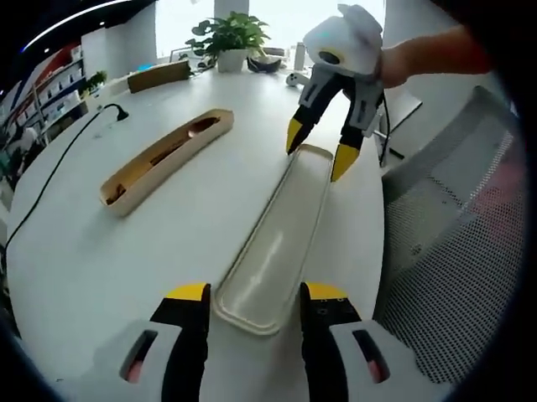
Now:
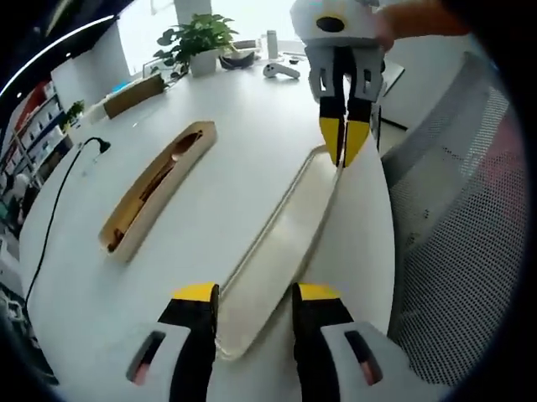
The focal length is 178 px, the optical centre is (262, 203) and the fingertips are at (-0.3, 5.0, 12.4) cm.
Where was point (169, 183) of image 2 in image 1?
[180, 155]
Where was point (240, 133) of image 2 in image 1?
[255, 127]
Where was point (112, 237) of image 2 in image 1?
[114, 191]
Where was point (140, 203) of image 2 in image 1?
[149, 166]
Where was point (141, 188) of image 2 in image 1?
[153, 154]
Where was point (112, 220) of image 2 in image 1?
[117, 176]
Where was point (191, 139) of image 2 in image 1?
[209, 122]
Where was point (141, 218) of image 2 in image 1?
[146, 179]
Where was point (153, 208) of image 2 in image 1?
[161, 173]
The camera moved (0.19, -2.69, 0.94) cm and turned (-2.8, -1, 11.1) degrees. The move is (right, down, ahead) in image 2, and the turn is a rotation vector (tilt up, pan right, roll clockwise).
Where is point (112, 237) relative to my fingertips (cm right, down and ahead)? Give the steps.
Match in image 1: (114, 191)
Lens distortion: too large to triangulate
Depth by eye ≈ 14.8 cm
Right of the camera ≈ -17.3 cm
Down from the camera ≈ 4.0 cm
From the fingertips = (right, down, depth) - fingertips = (-17.3, 4.0, 14.8) - (-0.3, 5.0, 12.4) = (-17.0, -1.0, 2.4) cm
Would the fingertips close on that exact spot? no
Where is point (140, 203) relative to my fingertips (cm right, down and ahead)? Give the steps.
Match in image 1: (149, 166)
Lens distortion: too large to triangulate
Depth by eye ≈ 17.3 cm
Right of the camera ≈ -14.3 cm
Down from the camera ≈ 0.1 cm
From the fingertips = (right, down, depth) - fingertips = (-14.3, 0.1, 17.3) - (-0.3, 5.0, 12.4) = (-14.0, -4.9, 4.9) cm
Would the fingertips close on that exact spot? no
